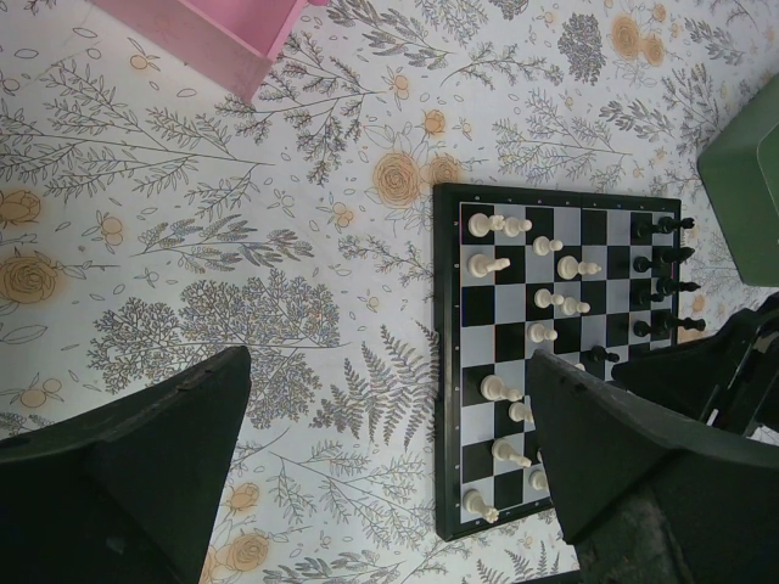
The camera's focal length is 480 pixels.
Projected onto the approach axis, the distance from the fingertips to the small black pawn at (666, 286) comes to 22.5 centimeters.
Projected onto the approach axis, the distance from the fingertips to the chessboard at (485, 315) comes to 15.1 centimeters.
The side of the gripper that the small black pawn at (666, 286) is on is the right.
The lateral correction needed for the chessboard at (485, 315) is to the right.
